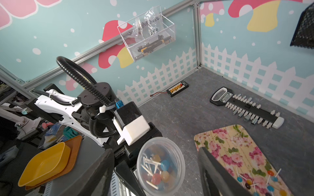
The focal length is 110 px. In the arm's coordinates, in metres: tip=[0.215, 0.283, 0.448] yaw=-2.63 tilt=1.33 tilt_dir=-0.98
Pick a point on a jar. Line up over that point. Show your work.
Jar: at (160, 165)
Spot straight below the gripper: (168, 175)
Error right in the image ≈ -0.008 m
Error up in the image ≈ 0.009 m
Image right, in the arm's axes = (cos(yaw), sin(yaw)) = (cos(-2.63), sin(-2.63)) = (-0.872, -0.490)
Image up, in the arm's axes = (-sin(yaw), cos(yaw)) = (0.490, -0.872)
Move = error right · image right + error up · image up = -0.008 · (-0.872, -0.490) + 0.009 · (0.490, -0.872) = (0.011, -0.004) m
Target = tip + move = (0.215, 0.283) + (0.011, -0.004) = (0.226, 0.279) m
Distance to move = √(0.011² + (-0.004)²) = 0.012 m
Lined up already (within 0.02 m)? 0.012 < 0.02, so yes
